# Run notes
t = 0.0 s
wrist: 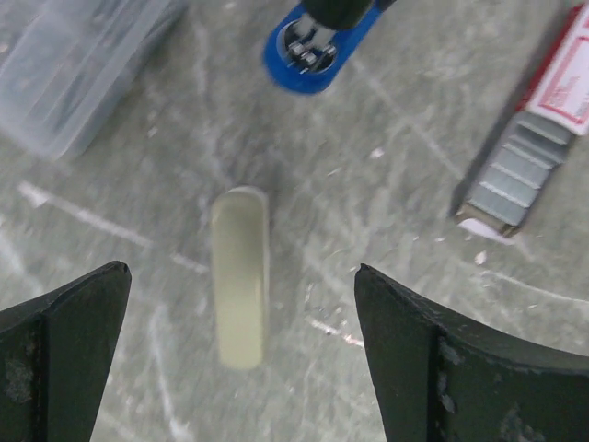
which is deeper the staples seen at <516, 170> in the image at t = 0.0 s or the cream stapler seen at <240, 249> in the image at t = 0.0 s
The staples
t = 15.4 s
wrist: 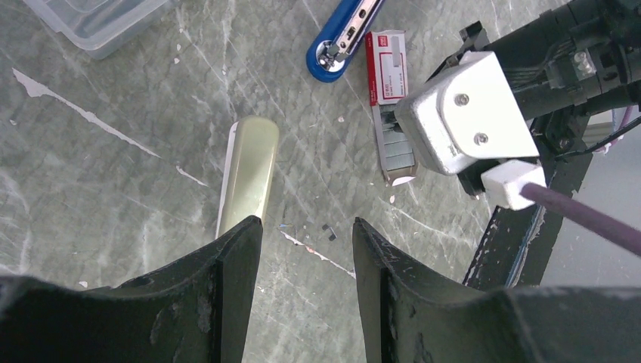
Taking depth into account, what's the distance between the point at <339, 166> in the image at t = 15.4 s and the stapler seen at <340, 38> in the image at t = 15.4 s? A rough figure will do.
~112 mm
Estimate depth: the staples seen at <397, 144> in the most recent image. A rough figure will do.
~324 mm
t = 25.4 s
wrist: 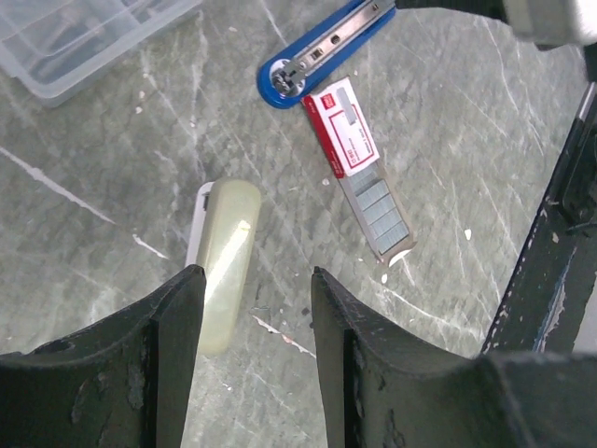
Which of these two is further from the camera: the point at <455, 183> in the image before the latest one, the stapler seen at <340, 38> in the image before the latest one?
The point at <455, 183> in the image before the latest one
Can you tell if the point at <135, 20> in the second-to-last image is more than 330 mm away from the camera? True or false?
False
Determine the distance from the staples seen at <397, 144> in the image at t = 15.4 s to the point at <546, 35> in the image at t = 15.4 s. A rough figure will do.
~157 mm
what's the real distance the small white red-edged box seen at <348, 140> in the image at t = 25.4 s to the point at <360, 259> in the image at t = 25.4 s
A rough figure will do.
~95 mm
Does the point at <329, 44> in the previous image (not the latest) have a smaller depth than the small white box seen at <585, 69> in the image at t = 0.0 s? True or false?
False
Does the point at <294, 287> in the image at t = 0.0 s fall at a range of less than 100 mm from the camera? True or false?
False
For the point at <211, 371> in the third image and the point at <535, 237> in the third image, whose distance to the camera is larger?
The point at <535, 237> in the third image
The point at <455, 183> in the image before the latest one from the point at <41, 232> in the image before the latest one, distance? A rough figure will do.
~369 mm
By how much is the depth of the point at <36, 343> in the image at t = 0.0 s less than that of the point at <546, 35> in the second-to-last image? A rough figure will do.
100 mm
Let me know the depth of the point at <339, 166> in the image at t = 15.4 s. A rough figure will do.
~304 mm
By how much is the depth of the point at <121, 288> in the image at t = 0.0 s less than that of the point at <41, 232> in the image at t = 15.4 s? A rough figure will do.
78 mm
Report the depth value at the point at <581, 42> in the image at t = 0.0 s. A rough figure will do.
~239 mm
